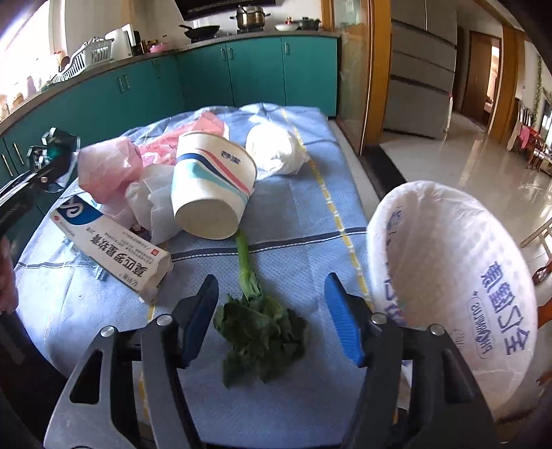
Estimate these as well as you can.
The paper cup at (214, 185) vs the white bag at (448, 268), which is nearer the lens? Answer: Pretty sure it's the paper cup.
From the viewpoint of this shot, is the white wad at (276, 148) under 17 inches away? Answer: Yes.
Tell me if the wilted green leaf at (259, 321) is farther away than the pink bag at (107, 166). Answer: No.
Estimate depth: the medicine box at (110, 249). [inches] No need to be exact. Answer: The camera is 5 inches from the medicine box at (110, 249).
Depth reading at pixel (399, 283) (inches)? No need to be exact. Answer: 12 inches from the camera.
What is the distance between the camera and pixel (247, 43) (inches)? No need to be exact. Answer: About 45 inches from the camera.
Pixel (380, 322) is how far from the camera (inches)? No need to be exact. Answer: Somewhere near 3 inches.
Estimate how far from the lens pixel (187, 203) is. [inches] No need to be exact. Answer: I'd estimate 5 inches.
